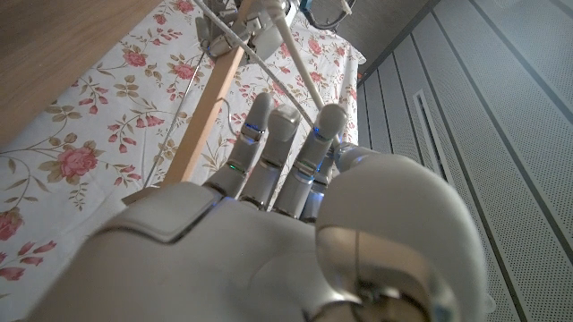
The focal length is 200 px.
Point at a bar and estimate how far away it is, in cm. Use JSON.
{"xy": [210, 106], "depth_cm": 25.8}
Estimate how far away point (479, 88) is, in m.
1.177
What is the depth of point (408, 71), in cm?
174.4
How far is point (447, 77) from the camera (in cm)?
139.1
